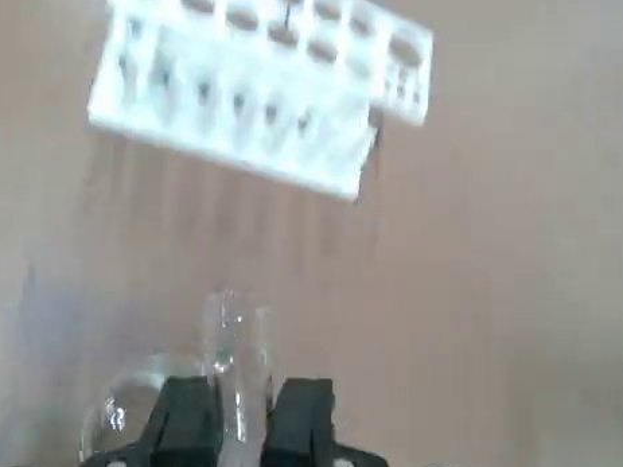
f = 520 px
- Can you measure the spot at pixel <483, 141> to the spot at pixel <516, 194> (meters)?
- 0.061 m.
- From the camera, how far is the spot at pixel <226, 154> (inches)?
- 15.5 in.
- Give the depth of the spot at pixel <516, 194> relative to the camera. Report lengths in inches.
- 20.7 in.
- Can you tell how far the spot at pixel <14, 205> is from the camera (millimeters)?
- 321 mm.
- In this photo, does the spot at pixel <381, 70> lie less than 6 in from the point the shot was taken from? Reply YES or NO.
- NO.
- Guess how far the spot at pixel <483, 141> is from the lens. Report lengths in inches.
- 20.7 in.
